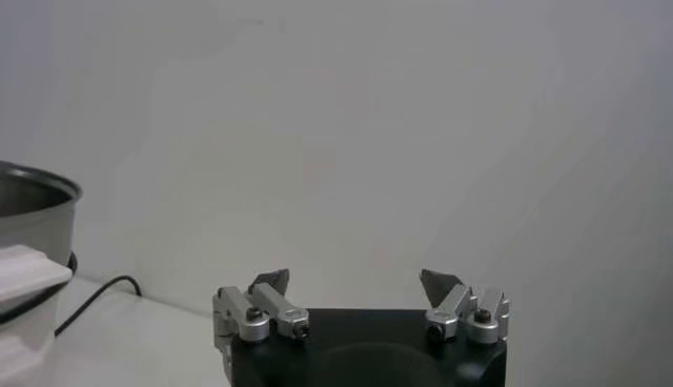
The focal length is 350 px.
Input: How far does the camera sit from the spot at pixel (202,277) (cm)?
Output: 56.3 centimetres
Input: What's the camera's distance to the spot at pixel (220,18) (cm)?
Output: 51.4 centimetres
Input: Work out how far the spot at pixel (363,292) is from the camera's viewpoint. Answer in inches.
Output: 20.4 inches
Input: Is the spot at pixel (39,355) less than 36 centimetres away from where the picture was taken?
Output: yes
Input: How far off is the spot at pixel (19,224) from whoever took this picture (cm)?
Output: 22.2 centimetres
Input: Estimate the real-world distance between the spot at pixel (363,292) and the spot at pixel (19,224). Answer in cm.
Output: 40.1 centimetres
